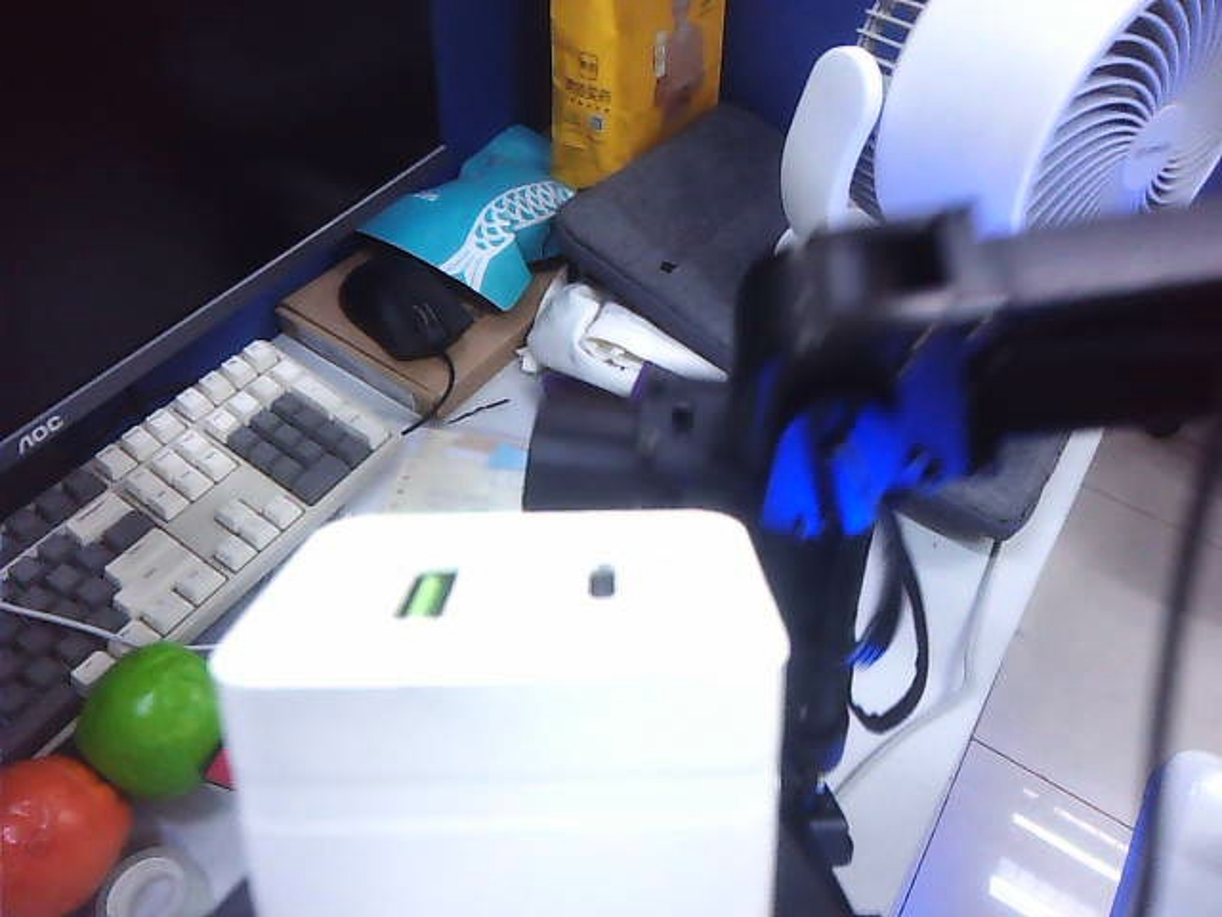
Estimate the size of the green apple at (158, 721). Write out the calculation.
Physical size ≈ 6.8 cm
Edges: (95, 689), (216, 750)
Apparent size = √((216 − 95)² + (750 − 689)²) = 136 px
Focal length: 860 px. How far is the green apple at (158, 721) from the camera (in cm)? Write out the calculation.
Depth = focal length × physical size / apparent size = 860 × 6.8 / 136 = 43.0 cm
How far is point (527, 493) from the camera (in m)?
0.27
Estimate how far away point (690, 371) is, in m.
0.64
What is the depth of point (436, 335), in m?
0.67
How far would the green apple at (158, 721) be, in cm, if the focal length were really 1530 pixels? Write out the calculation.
Depth = focal length × physical size / apparent size = 1530 × 6.8 / 136 = 76.5 cm
